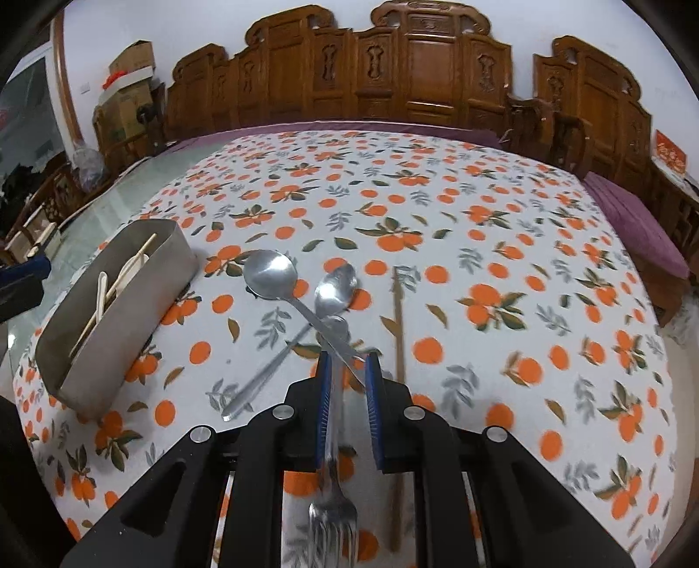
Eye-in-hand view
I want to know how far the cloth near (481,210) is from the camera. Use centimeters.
Approx. 28.3 cm.
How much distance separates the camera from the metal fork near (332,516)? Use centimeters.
Approx. 10.8 cm.
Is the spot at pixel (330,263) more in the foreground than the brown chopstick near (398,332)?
No.
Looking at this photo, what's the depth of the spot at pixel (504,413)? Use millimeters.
Approx. 137 mm.
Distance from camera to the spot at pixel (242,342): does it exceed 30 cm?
No.
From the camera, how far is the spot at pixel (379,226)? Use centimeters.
Approx. 26.8 cm.
